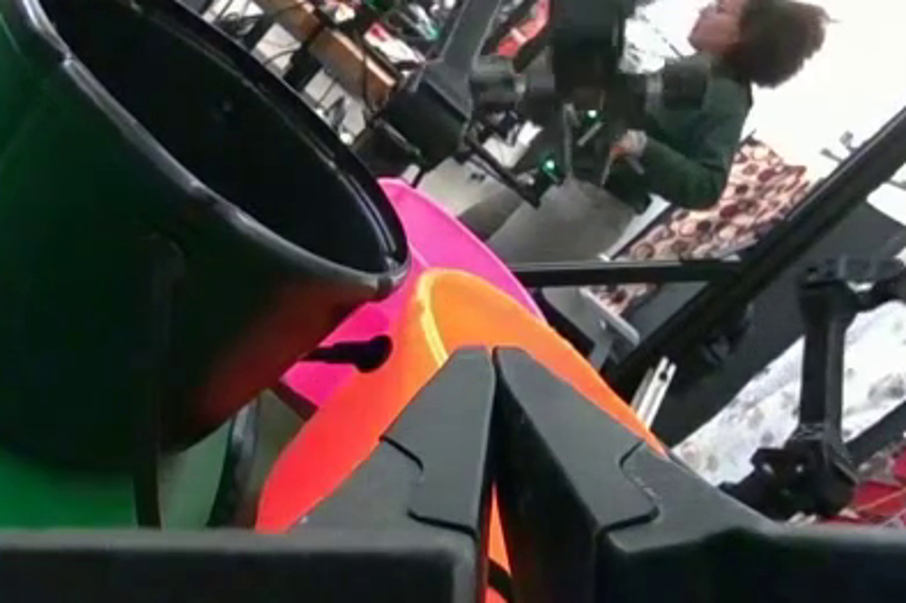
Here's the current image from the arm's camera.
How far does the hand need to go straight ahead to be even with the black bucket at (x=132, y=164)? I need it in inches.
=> 4.2 inches.
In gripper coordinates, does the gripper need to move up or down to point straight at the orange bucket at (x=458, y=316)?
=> It's down.
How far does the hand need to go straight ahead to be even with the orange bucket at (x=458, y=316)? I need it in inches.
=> 8.4 inches.
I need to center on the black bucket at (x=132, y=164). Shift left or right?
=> That's left.
